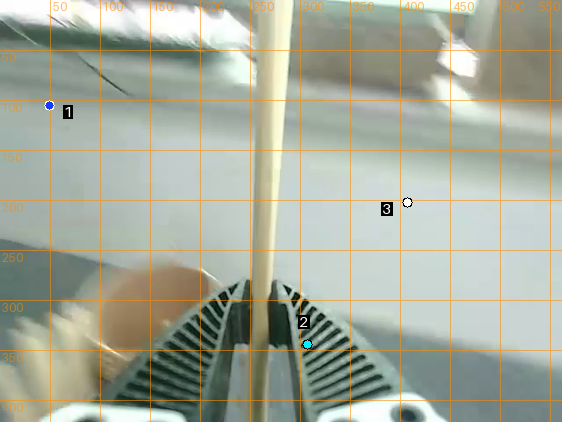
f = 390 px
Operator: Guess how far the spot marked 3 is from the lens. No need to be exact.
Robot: About 438 mm.
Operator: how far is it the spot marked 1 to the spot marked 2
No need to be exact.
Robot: About 530 mm.
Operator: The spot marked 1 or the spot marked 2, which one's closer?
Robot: The spot marked 2.
